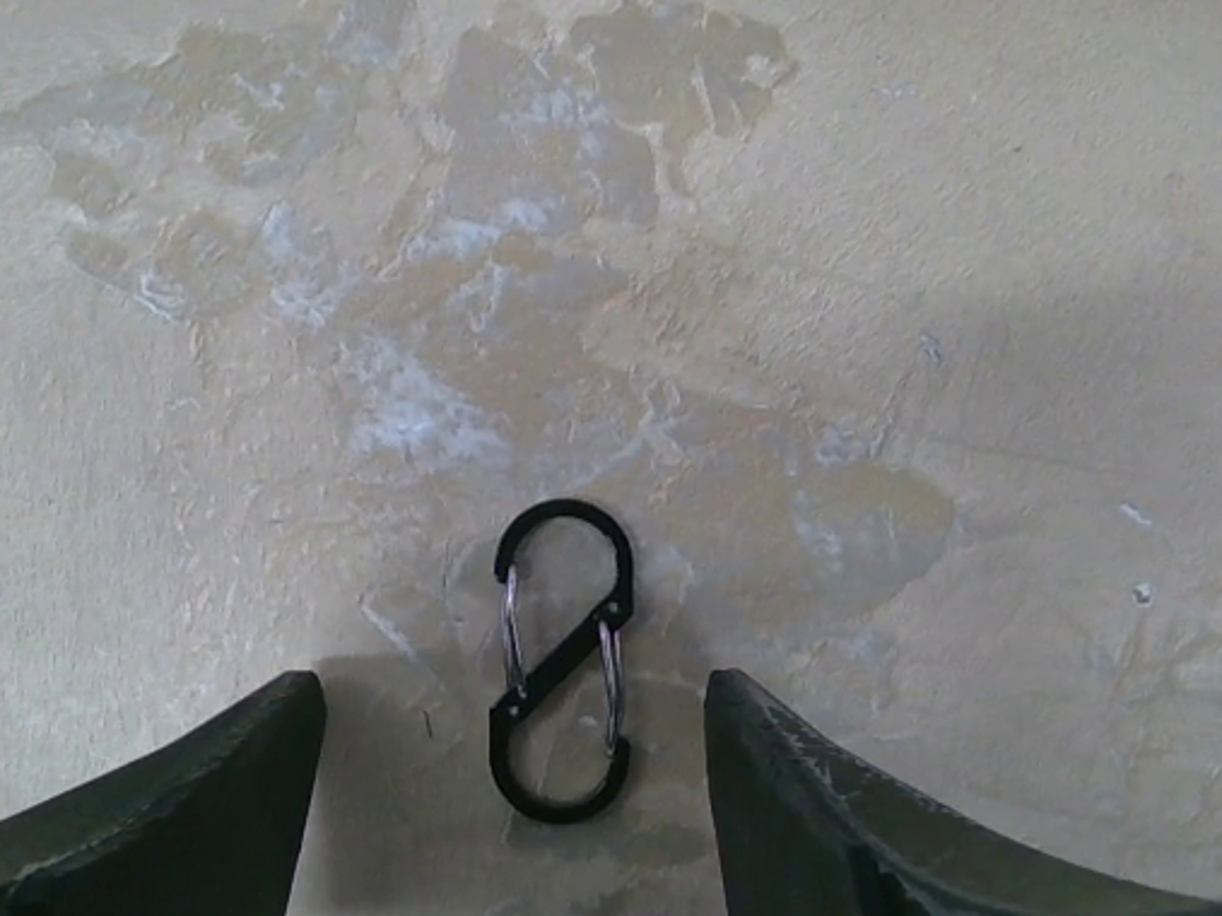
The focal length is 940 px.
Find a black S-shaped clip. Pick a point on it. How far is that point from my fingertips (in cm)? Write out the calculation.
Where the fingertips would meet: at (512, 691), depth ≈ 14.8 cm
Black S-shaped clip: at (533, 683), depth ≈ 15.2 cm
Forward = object depth − fingertip depth = 15.2 − 14.8 = 0.4 cm
Right of the fingertips ≈ 0.3 cm
Down from the fingertips ≈ -0.1 cm
Straight-line distance = √(forward² + right² + down²) = √(0.4² + 0.3² + (-0.1)²) = 0.5 cm
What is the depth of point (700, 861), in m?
0.153
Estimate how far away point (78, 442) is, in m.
0.155
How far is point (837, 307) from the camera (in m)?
0.158
